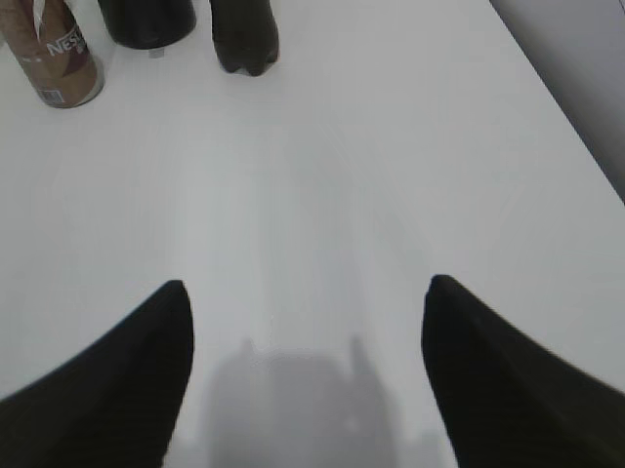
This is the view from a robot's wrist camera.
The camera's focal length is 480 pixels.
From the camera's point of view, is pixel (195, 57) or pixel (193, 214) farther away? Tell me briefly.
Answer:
Probably pixel (195, 57).
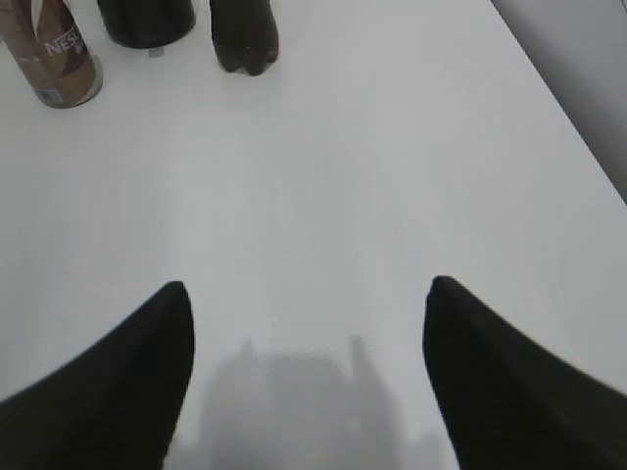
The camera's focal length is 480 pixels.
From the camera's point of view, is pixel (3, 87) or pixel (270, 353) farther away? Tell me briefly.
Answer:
Probably pixel (3, 87).
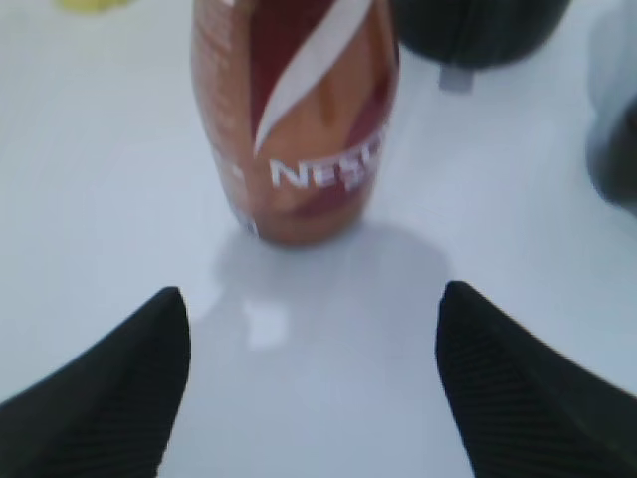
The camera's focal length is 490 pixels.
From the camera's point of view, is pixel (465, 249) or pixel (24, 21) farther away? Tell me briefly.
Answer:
Probably pixel (24, 21).
